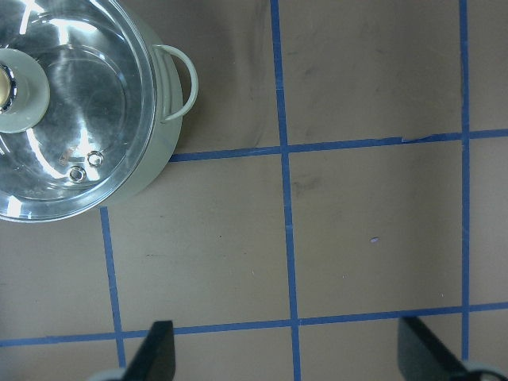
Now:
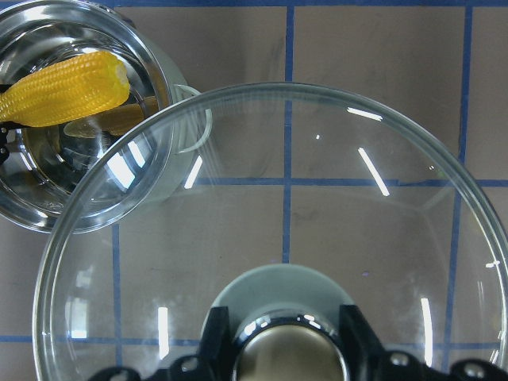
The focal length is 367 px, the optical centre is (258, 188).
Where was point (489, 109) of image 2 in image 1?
[490, 55]
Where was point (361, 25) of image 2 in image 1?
out of view
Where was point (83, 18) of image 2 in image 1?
out of view
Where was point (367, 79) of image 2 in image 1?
[359, 32]
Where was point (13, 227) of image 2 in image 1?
out of view
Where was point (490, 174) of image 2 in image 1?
[495, 123]
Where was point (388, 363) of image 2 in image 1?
on the gripper
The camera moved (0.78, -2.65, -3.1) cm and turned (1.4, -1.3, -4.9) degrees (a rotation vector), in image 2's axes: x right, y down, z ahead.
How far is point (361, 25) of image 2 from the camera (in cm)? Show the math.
Same point in image 1: out of view, so can't triangulate
Estimated depth ~ 48.3 cm
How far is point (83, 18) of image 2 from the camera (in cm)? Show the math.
Same point in image 1: out of view, so can't triangulate
Estimated depth ~ 37.5 cm
